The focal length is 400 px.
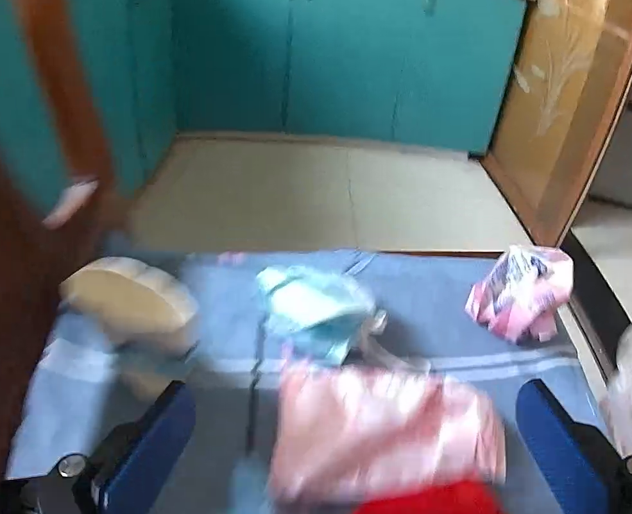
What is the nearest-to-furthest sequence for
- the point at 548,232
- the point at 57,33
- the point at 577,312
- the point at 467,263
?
1. the point at 57,33
2. the point at 467,263
3. the point at 577,312
4. the point at 548,232

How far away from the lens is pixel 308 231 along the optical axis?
3.774 ft

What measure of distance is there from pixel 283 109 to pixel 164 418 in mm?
1512

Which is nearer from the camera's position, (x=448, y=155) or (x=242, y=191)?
(x=242, y=191)

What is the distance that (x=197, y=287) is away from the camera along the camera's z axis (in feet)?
1.087

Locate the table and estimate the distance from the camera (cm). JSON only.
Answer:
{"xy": [434, 298], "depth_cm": 32.9}

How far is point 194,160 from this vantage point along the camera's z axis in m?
1.405

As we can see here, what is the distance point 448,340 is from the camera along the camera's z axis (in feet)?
0.976

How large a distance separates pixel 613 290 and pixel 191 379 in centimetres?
135.2

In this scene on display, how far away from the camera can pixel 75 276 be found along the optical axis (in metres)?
0.220

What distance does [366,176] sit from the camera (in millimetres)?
1418

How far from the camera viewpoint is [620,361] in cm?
22.9

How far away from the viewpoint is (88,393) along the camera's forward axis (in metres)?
0.247

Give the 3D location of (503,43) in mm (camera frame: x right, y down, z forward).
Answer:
(706, -846, 1249)

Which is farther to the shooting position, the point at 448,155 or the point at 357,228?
the point at 448,155

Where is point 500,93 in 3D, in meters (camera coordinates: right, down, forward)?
(0.737, -0.683, 1.390)

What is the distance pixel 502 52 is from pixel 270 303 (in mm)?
1511

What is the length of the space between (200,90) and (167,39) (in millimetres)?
265
